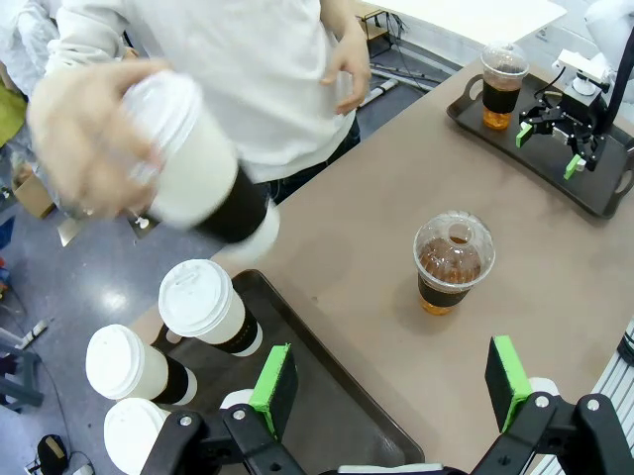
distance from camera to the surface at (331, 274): 55.1 cm.
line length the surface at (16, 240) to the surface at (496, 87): 320.3 cm.
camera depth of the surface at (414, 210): 57.9 cm.
